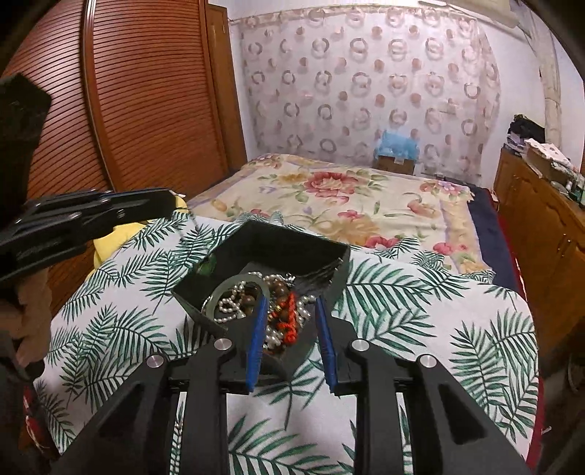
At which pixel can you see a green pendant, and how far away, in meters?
(207, 265), 0.224 meters

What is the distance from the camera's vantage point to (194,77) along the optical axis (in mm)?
856

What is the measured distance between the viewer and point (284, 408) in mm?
150

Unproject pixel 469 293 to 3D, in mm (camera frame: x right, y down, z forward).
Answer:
(211, 56, 201)

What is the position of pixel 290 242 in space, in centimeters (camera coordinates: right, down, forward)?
(-0.1, -0.5, 24.3)

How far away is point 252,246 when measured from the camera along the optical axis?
0.276 meters

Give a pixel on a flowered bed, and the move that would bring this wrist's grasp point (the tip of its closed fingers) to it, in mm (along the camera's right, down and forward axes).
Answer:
[340,197], offset (219, -256, 851)

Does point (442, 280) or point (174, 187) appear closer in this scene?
point (442, 280)

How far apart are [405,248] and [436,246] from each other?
19.0 cm

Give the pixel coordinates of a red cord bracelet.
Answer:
(289,318)

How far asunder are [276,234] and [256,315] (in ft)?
0.503

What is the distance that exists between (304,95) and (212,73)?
98.6cm

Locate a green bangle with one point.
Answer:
(219, 287)

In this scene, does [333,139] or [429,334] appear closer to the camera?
[429,334]

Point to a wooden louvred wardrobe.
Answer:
(139, 110)

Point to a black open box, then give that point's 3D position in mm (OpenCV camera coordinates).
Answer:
[293,239], at (2, -7, 239)

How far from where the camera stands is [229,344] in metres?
0.078

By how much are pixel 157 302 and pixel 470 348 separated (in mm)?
367

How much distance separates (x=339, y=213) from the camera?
34.17 inches

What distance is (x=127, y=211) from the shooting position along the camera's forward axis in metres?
0.102

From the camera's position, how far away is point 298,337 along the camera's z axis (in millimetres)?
149

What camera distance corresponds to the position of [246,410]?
15.0 cm

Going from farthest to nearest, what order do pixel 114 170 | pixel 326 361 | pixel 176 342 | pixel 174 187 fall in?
pixel 174 187 > pixel 114 170 > pixel 176 342 > pixel 326 361
